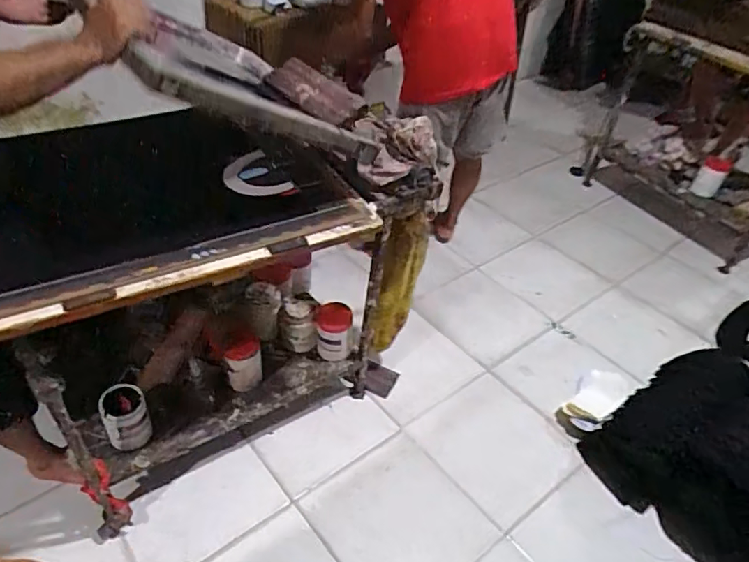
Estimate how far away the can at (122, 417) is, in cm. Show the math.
Endpoints: (116, 384), (135, 450)
Real span ≈ 16.9 cm
Apparent span = √((135 − 116)² + (450 − 384)²) = 69 px
Focal length ≈ 540 px
Depth = focal length × real span ÷ apparent span = 540 × 16.9 ÷ 69 = 132.3 cm
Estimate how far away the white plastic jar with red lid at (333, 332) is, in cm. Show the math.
Endpoints: (333, 302), (333, 362)
Real span ≈ 17.4 cm
Apparent span = 362 − 302 = 60 px
Depth = focal length × real span ÷ apparent span = 540 × 17.4 ÷ 60 = 156.6 cm
